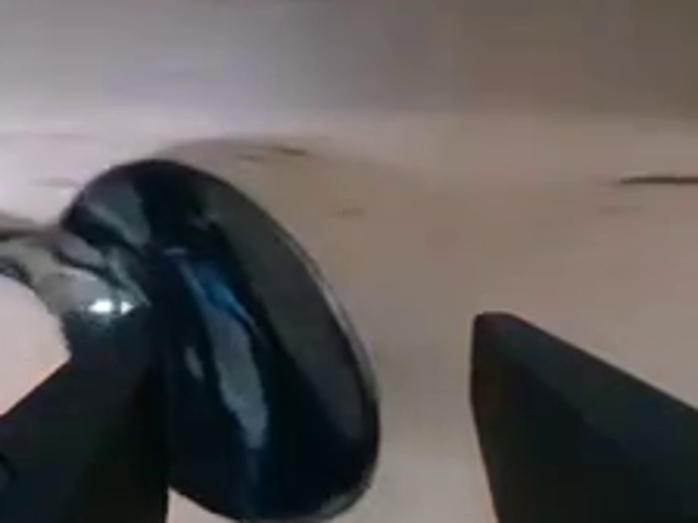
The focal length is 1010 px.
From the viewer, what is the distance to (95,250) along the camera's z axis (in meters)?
0.120

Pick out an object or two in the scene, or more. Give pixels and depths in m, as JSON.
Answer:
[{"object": "black spoon", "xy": [207, 365], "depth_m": 0.114}]

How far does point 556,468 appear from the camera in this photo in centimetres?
8.9

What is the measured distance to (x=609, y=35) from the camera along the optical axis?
0.323 ft

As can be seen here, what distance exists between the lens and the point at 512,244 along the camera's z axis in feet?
0.355

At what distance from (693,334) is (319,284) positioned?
40 mm

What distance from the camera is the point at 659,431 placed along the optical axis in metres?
0.081

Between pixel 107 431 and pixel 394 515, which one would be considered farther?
pixel 394 515

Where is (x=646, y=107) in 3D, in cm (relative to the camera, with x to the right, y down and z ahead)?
(2.8, -1.5, 9.9)

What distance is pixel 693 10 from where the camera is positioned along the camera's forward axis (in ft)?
0.313

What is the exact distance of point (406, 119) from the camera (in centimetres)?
10.8

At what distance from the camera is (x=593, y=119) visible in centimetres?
10.2

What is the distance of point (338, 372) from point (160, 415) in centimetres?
2.7

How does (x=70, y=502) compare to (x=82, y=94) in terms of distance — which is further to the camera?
(x=82, y=94)

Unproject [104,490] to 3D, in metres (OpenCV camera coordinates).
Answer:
(-0.017, 0.016, 0.069)

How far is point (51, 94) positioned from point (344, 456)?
5.7 cm

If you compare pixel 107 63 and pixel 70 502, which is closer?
pixel 70 502
